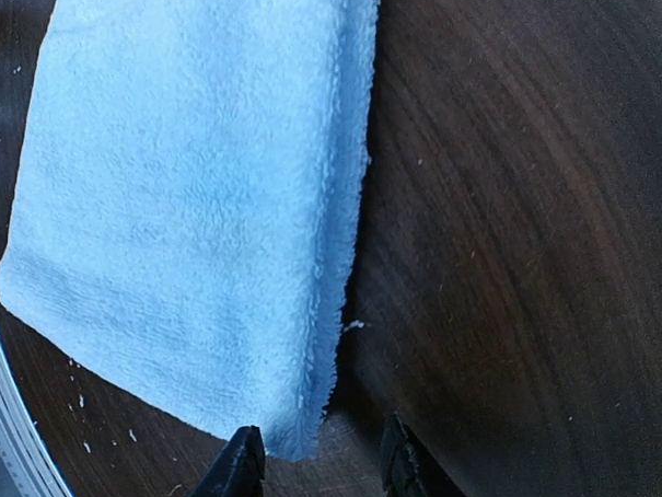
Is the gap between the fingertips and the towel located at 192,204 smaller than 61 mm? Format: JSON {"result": false}
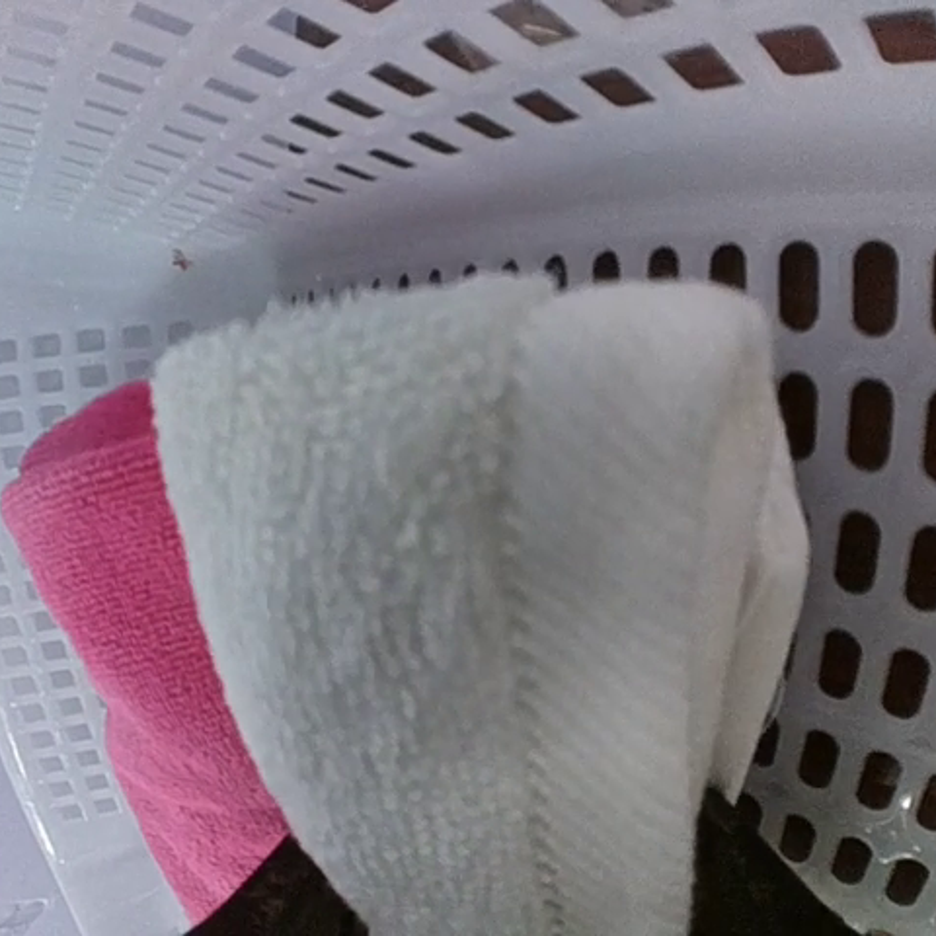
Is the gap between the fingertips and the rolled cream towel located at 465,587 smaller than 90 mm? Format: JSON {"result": true}
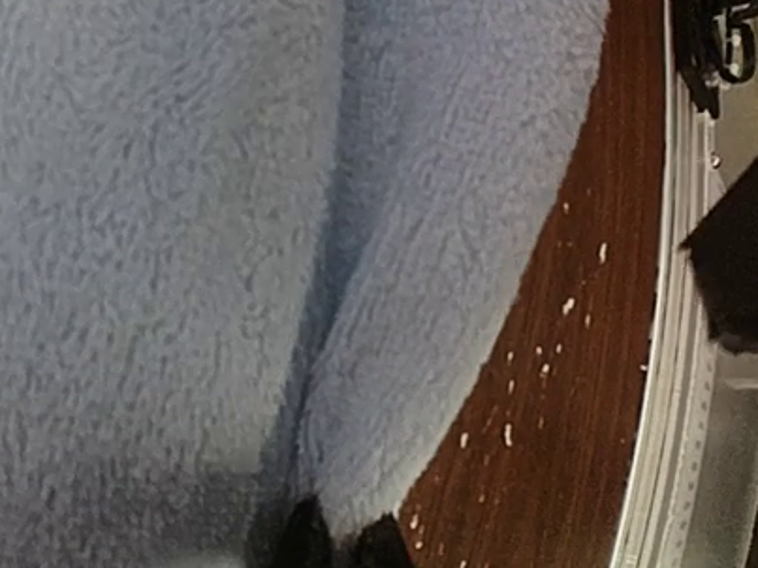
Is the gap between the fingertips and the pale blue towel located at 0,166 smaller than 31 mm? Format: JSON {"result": false}
